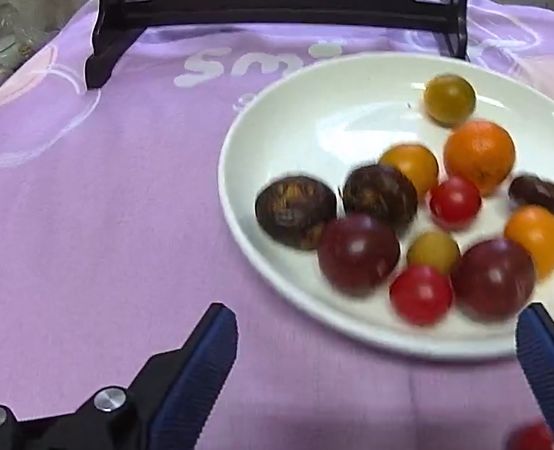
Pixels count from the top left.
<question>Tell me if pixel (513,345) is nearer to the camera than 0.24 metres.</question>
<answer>yes</answer>
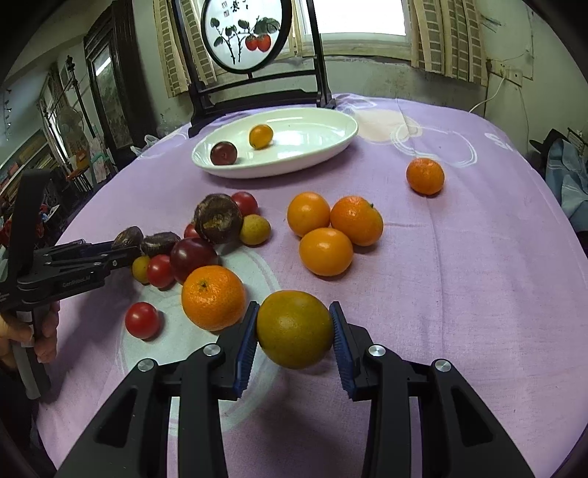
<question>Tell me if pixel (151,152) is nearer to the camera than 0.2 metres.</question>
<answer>no</answer>
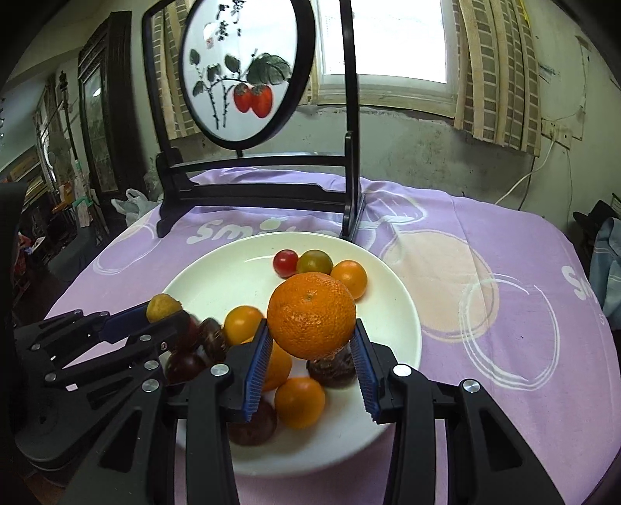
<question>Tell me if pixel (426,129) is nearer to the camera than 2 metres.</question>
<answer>yes</answer>
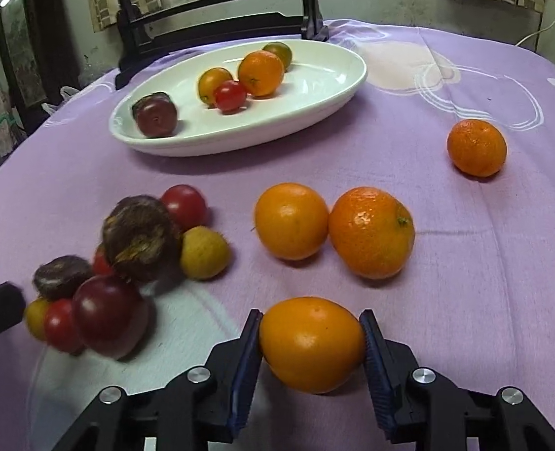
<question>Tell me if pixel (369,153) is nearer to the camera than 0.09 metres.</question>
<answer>no</answer>
